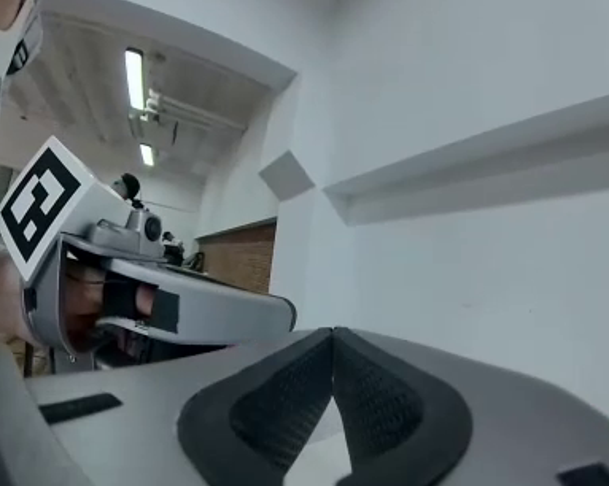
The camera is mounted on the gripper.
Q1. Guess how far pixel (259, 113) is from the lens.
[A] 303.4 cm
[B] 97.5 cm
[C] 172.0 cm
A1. [A]

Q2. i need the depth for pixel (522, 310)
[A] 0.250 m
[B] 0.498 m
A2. [B]

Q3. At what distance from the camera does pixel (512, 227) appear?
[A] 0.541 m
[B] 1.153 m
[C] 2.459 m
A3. [A]

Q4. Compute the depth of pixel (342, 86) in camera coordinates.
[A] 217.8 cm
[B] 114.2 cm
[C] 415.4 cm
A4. [B]

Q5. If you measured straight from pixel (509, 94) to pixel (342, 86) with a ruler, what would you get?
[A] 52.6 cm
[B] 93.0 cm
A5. [B]

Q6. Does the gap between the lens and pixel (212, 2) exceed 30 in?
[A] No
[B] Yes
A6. [B]

